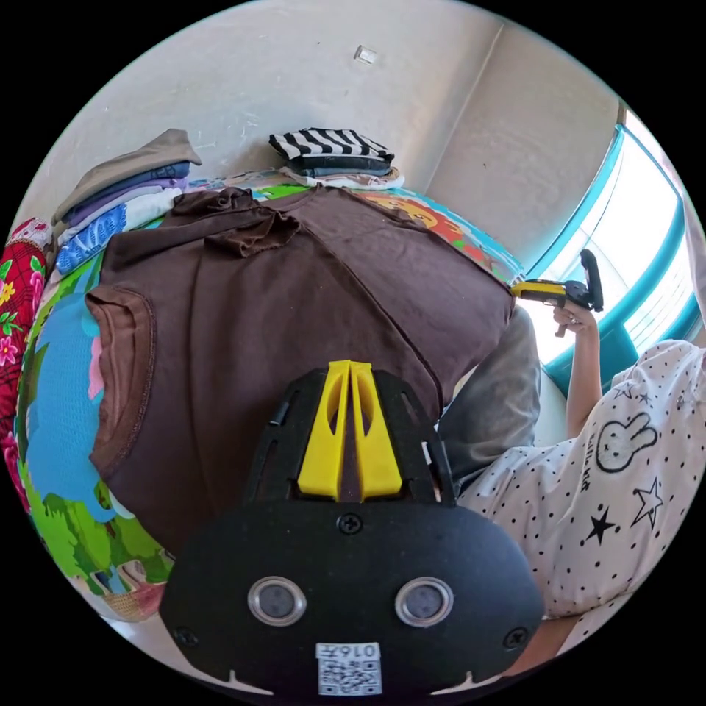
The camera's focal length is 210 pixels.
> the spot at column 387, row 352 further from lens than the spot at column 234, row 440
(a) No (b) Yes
b
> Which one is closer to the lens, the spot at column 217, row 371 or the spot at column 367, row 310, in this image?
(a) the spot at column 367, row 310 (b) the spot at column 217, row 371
b
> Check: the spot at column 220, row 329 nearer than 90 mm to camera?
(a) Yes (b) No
b
